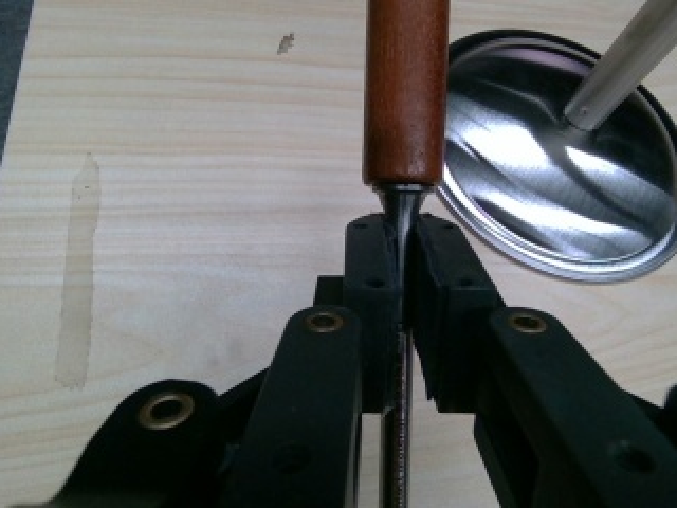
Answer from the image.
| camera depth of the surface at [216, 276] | 6.8 inches |
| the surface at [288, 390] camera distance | 2.4 inches |
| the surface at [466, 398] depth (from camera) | 3.3 inches |
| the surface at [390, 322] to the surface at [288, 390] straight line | 1.1 inches |
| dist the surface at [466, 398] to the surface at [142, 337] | 4.7 inches |
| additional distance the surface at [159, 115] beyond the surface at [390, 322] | 4.6 inches |
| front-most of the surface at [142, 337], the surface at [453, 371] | the surface at [453, 371] |
